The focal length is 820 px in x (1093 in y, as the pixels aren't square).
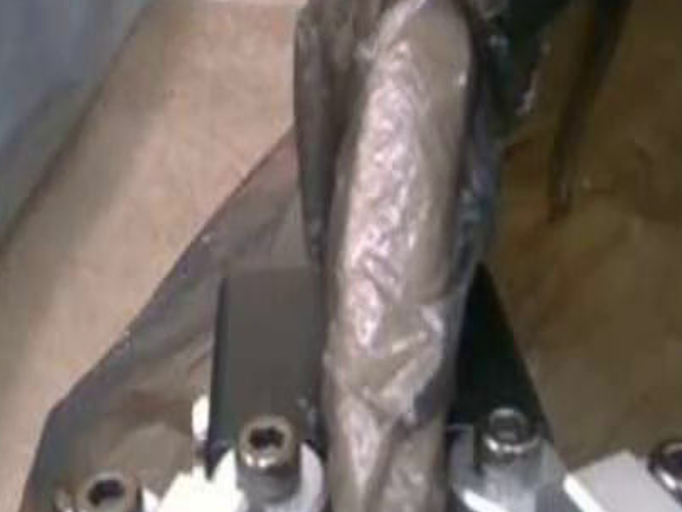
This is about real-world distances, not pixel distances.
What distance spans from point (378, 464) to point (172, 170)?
2.404ft

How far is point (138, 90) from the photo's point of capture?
892 millimetres

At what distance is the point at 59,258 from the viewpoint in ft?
2.358

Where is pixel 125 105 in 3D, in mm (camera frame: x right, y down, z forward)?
(-234, -121, 872)

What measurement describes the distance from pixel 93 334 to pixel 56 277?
6.8 centimetres

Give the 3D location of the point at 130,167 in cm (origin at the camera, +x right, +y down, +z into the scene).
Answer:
(-21.0, -6.5, 80.4)

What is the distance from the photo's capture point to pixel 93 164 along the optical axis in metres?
0.806

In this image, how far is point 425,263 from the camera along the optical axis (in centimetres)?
10.4

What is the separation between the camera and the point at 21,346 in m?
0.652

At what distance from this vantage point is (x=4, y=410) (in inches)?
24.15

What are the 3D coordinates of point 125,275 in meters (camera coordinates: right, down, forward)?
(-0.190, 0.013, 0.711)

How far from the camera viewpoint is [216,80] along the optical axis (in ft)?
2.987

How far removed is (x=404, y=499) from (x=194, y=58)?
876 mm

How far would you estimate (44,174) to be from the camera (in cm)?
79.5

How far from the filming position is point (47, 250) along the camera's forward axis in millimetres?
727
